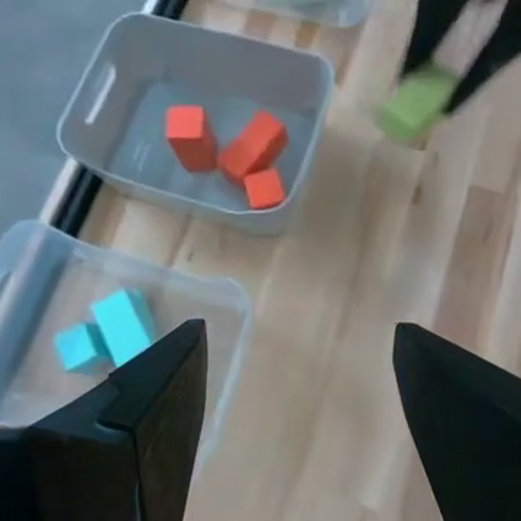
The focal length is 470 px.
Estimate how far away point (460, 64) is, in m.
0.434
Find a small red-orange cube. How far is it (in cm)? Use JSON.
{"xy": [264, 187], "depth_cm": 38.6}
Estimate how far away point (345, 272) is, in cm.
39.2
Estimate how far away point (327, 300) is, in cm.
38.7
